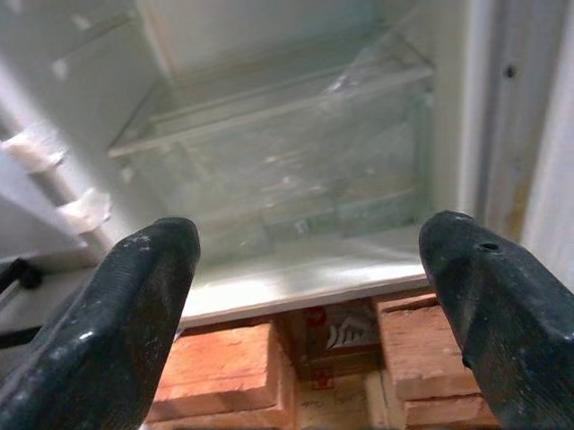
[request] Distance of the surface at (454, 403) from the lens?
[reply] 43.9 cm
[request] How much farther into the scene does the surface at (277, 193) lie than the surface at (192, 250)?
[reply] 39.9 cm
[request] What's the distance to the surface at (250, 197) from the camera position?
[reply] 49.4 cm
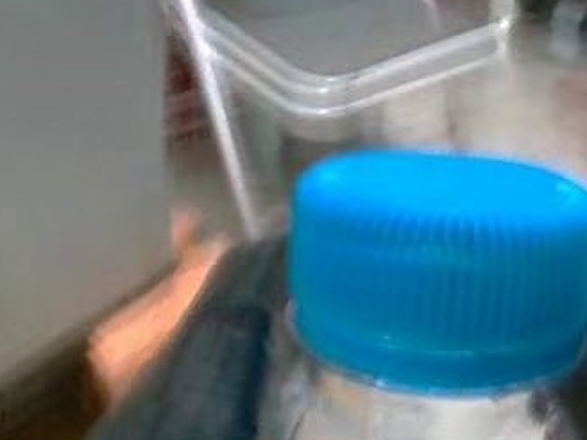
[request] Distance of the surface at (586, 258) from the lens?
[reply] 6.3 cm
[request] What's the distance to the surface at (240, 160) from the camera position?
[reply] 97.2 cm
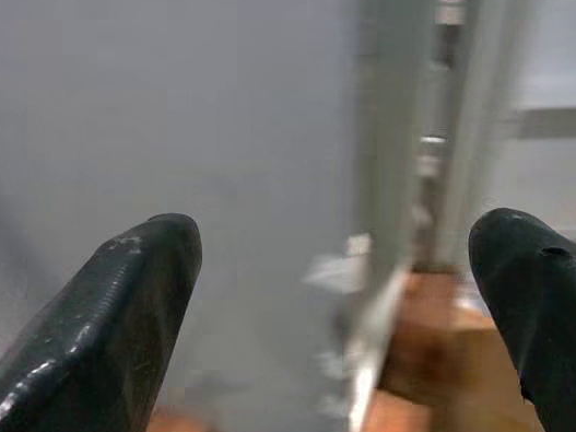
[request] Distance of the surface at (535, 15) from the lens?
[reply] 56.1 cm
[request] What's the distance to the surface at (548, 253) from the camera position?
[reply] 7.4 cm
